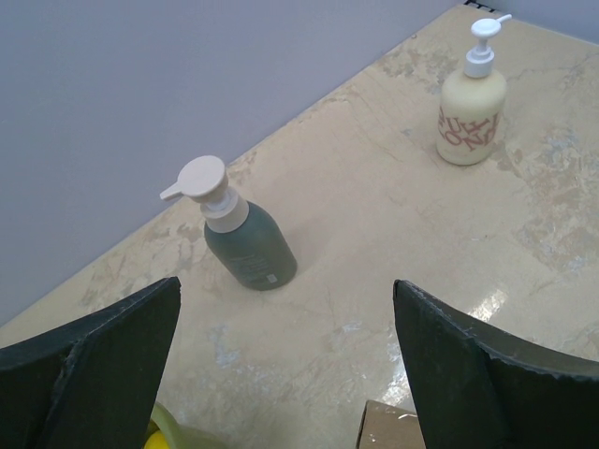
1. Hey, is the cream pump bottle near (473, 93) within 80 cm of your fingertips right now?
yes
